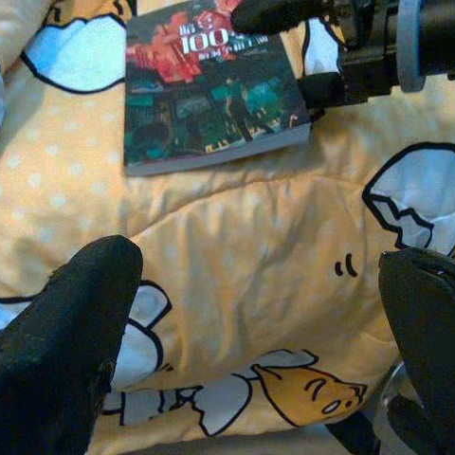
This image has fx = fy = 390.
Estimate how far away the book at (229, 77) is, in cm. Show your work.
True size: about 13.8 cm
Edge pixels: (126, 97), (289, 66)
Size in the image = sqrt((289 - 126)^2 + (97 - 66)^2) = 166 px
Depth = focal length * true size / size in the image = 390 * 13.8 / 166 = 32.4 cm
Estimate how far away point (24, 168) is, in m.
0.29
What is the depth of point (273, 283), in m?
0.33
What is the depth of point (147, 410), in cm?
49.1
